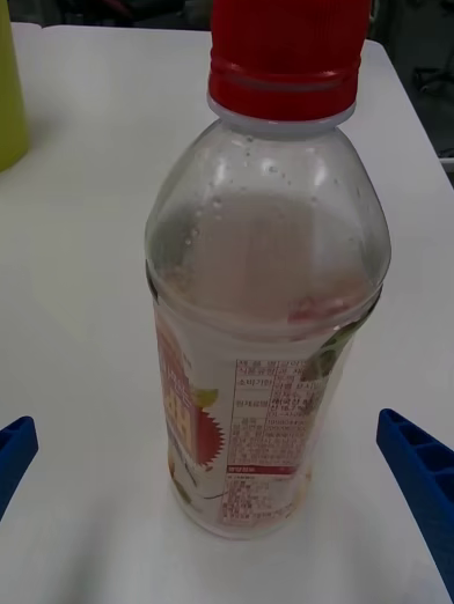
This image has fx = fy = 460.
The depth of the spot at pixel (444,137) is 242.4 centimetres.
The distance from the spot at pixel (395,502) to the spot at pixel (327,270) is 17.3 centimetres.
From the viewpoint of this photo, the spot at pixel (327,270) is 10.7 centimetres away.
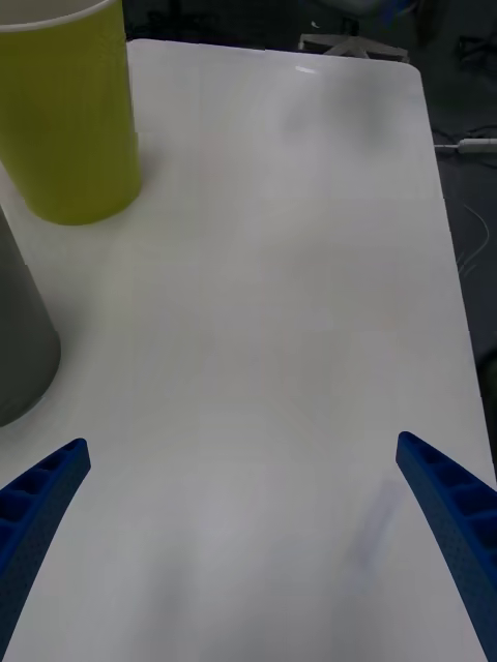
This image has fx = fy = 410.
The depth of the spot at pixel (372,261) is 51.3 centimetres.
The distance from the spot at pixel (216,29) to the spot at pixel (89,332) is 305.4 centimetres.
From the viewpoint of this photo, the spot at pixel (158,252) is 50.8 centimetres away.
